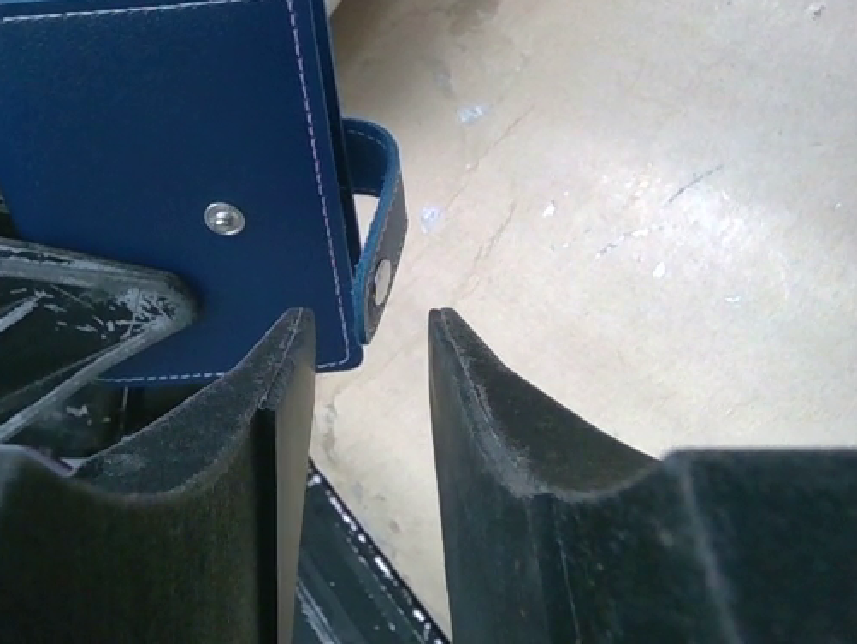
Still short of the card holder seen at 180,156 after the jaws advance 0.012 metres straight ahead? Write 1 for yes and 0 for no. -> 1
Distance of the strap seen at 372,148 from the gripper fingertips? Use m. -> Approximately 0.047 metres
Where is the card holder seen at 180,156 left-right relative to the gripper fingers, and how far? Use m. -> Left by 0.039 metres
